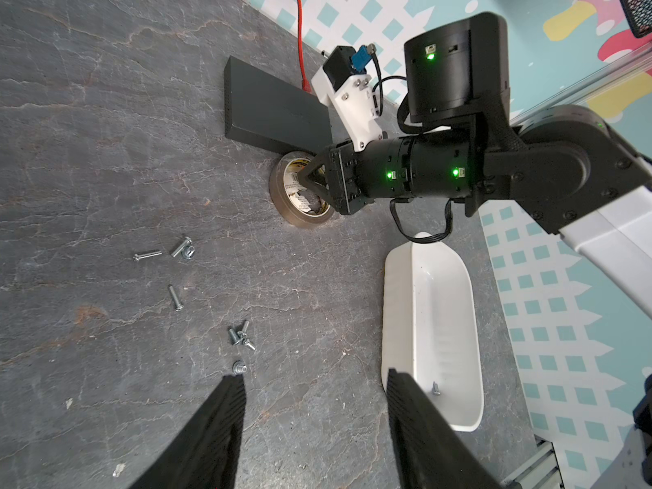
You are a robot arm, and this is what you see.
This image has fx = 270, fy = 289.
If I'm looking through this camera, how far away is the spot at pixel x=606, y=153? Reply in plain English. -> I'd estimate 17.9 cm.
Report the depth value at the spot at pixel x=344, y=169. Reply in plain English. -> 27.3 cm.
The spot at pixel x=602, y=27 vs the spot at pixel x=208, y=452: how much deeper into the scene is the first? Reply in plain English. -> The spot at pixel x=602, y=27 sits 49.4 cm further back.
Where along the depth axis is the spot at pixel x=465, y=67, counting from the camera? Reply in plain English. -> I'd estimate 19.3 cm.
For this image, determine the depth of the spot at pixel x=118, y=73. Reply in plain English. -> Maybe 26.6 cm.
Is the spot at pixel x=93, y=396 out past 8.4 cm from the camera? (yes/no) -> yes
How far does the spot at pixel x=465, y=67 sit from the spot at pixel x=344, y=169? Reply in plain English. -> Roughly 12.1 cm.
